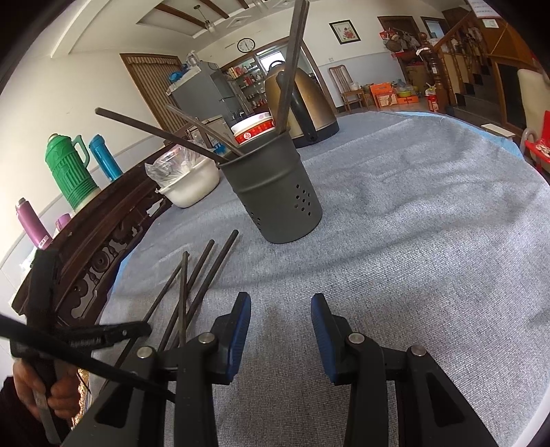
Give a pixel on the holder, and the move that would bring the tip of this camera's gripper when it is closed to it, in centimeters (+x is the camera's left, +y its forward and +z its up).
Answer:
(275, 195), offset (0.4, 5.4, 7.8)

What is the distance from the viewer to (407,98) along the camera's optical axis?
2674 millimetres

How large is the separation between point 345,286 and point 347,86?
4601 millimetres

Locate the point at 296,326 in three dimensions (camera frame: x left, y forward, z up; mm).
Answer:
(-13, 142, -60)

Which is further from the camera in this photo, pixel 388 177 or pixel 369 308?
pixel 388 177

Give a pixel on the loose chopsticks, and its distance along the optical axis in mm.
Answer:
(209, 280), 217 mm

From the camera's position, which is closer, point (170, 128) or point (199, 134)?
point (199, 134)

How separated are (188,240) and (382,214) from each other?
301 millimetres

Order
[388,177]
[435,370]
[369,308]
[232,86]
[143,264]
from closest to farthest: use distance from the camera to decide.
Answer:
[435,370] < [369,308] < [388,177] < [143,264] < [232,86]

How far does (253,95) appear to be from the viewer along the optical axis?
11.977ft

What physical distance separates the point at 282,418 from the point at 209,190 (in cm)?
52.0

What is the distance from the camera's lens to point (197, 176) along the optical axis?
0.474 m

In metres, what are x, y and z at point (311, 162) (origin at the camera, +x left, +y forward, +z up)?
(-0.059, 0.359, 0.143)

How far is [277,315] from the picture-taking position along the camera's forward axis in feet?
0.508

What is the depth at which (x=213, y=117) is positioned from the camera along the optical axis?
2.046 m

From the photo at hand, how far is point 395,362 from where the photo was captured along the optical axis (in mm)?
64

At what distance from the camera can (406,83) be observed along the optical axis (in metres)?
2.824

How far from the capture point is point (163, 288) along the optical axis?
9.99 inches

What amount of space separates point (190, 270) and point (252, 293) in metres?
0.127
